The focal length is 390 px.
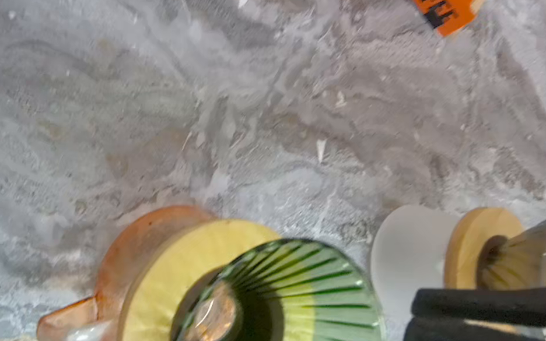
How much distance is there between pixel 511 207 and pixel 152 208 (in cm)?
44.3

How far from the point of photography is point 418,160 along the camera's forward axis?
1.343ft

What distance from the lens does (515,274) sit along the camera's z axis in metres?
0.258

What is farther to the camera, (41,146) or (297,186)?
(297,186)

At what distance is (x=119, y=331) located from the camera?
167 mm

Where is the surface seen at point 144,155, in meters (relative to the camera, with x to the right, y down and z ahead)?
(-0.088, -0.010, 0.269)

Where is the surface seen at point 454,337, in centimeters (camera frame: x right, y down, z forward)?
(6.6, 5.7, 14.5)

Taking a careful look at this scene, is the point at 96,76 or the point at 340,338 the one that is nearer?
the point at 340,338

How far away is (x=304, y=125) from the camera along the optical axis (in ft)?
1.110

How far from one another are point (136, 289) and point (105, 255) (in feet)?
0.300

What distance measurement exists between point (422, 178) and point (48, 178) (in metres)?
0.339

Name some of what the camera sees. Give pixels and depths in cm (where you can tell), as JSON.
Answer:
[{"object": "wooden collar", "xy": [486, 241], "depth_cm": 29.9}, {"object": "amber glass mug", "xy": [111, 289]}, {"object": "white cup", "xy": [407, 247], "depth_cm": 32.9}]

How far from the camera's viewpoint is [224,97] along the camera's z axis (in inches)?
11.86

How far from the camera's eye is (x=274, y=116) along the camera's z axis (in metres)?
0.323

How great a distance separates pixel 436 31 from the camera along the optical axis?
43.2cm

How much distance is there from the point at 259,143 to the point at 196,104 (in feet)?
0.193

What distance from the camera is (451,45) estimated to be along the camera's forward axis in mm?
447

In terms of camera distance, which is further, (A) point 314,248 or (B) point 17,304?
(B) point 17,304
